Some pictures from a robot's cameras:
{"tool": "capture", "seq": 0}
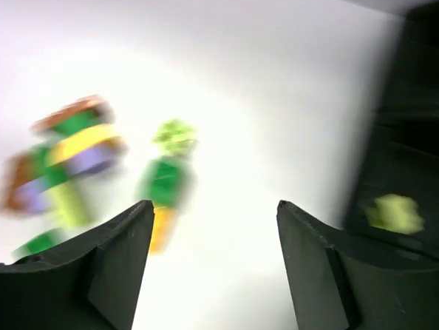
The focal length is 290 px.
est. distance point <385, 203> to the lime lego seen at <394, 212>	12 millimeters
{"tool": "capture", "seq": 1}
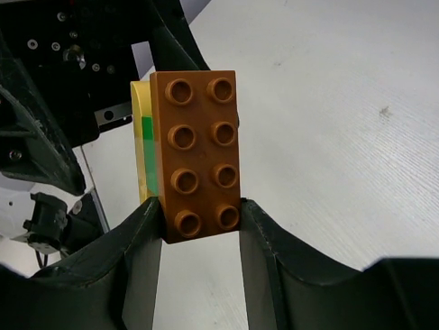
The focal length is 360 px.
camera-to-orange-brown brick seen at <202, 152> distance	131 millimeters
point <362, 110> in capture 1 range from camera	456 millimeters
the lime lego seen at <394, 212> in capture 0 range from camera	274 millimeters
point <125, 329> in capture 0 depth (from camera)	108 millimeters
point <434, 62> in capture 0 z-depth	323 millimeters
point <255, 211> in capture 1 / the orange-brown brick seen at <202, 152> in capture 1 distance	28 millimeters
